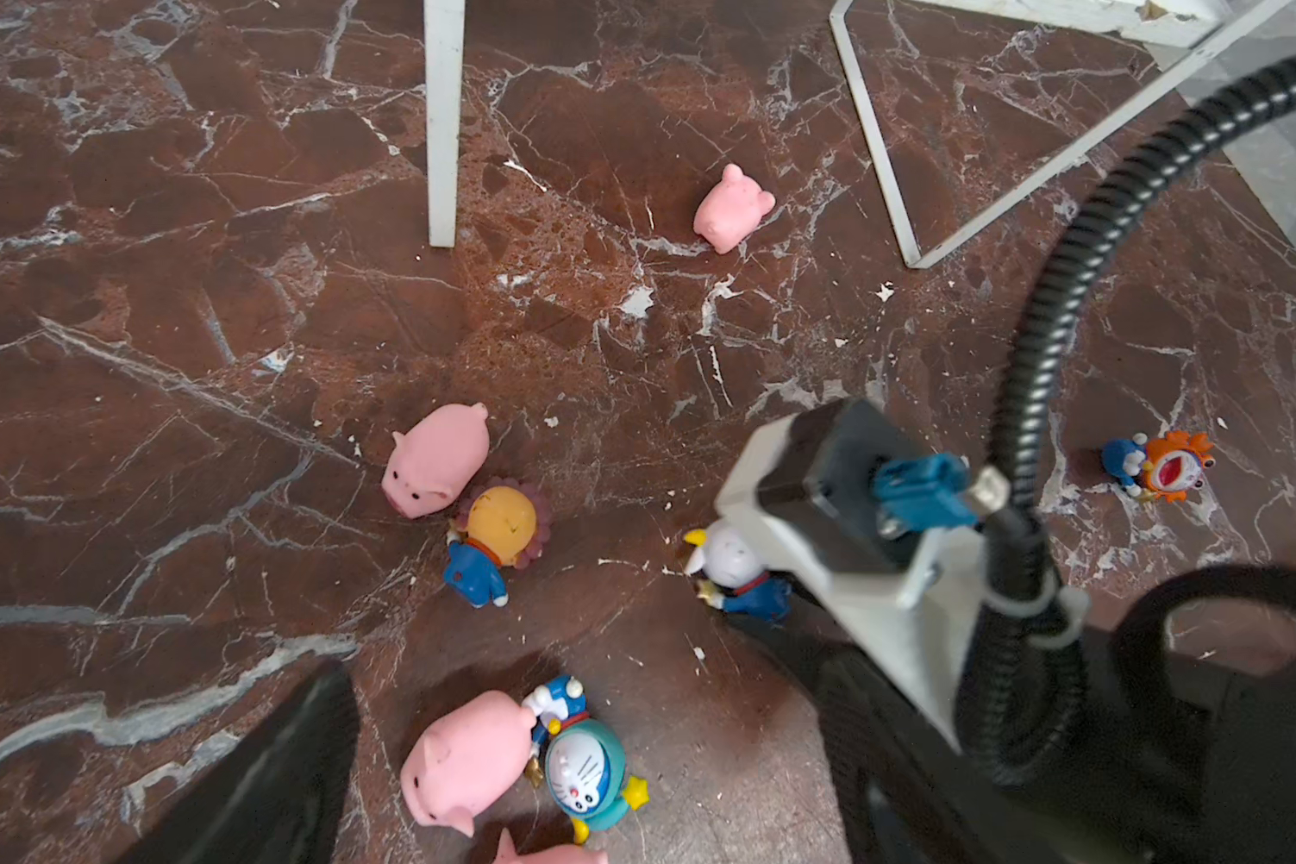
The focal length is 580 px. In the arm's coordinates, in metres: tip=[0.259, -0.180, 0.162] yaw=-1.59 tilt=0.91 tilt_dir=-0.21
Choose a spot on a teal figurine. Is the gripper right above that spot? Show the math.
Teal figurine: pixel (584, 770)
Going straight down, the gripper lands at: (493, 666)
Offset right in the image: about 0.031 m
Offset up in the image: about -0.030 m
Image right, in the arm's axes = (cos(yaw), sin(yaw)) = (cos(-1.59), sin(-1.59)) = (-0.019, -1.000)
Image up, in the arm's axes = (-sin(yaw), cos(yaw)) = (1.000, -0.019)
Move = offset right * image right + offset up * image up = 0.031 * (-0.019, -1.000) + (-0.030) * (1.000, -0.019) = (-0.031, -0.030) m
Goal = tip + move = (0.259, -0.180) + (-0.031, -0.030) = (0.228, -0.210) m
Distance to move = sqrt((-0.031)^2 + (-0.030)^2) = 0.043 m
Lined up (within 0.02 m)? 0.043 >= 0.02, so no
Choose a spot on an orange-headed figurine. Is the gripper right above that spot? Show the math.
Orange-headed figurine: pixel (500, 529)
Going straight down, the gripper lands at: (493, 666)
Offset right in the image: about -0.002 m
Offset up in the image: about 0.045 m
Image right, in the arm's axes = (cos(yaw), sin(yaw)) = (cos(-1.59), sin(-1.59)) = (-0.019, -1.000)
Image up, in the arm's axes = (-sin(yaw), cos(yaw)) = (1.000, -0.019)
Move = offset right * image right + offset up * image up = -0.002 * (-0.019, -1.000) + 0.045 * (1.000, -0.019) = (0.045, 0.001) m
Goal = tip + move = (0.259, -0.180) + (0.045, 0.001) = (0.304, -0.179) m
Distance to move = sqrt(0.045^2 + 0.001^2) = 0.045 m
Lined up (within 0.02 m)? 0.045 >= 0.02, so no
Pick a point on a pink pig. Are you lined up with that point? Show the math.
Pink pig: pixel (466, 762)
Going straight down, the gripper lands at: (493, 666)
Offset right in the image: about -0.009 m
Offset up in the image: about -0.027 m
Image right, in the arm's axes = (cos(yaw), sin(yaw)) = (cos(-1.59), sin(-1.59)) = (-0.019, -1.000)
Image up, in the arm's axes = (-sin(yaw), cos(yaw)) = (1.000, -0.019)
Move = offset right * image right + offset up * image up = -0.009 * (-0.019, -1.000) + (-0.027) * (1.000, -0.019) = (-0.027, 0.010) m
Goal = tip + move = (0.259, -0.180) + (-0.027, 0.010) = (0.232, -0.170) m
Distance to move = sqrt((-0.027)^2 + 0.010^2) = 0.029 m
Lined up (within 0.02 m)? 0.029 >= 0.02, so no
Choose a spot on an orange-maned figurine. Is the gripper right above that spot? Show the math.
Orange-maned figurine: pixel (1163, 466)
Going straight down, the gripper lands at: (493, 666)
Offset right in the image: about 0.363 m
Offset up in the image: about 0.087 m
Image right, in the arm's axes = (cos(yaw), sin(yaw)) = (cos(-1.59), sin(-1.59)) = (-0.019, -1.000)
Image up, in the arm's axes = (-sin(yaw), cos(yaw)) = (1.000, -0.019)
Move = offset right * image right + offset up * image up = 0.363 * (-0.019, -1.000) + 0.087 * (1.000, -0.019) = (0.080, -0.365) m
Goal = tip + move = (0.259, -0.180) + (0.080, -0.365) = (0.339, -0.545) m
Distance to move = sqrt(0.080^2 + (-0.365)^2) = 0.374 m
Lined up (within 0.02 m)? 0.374 >= 0.02, so no
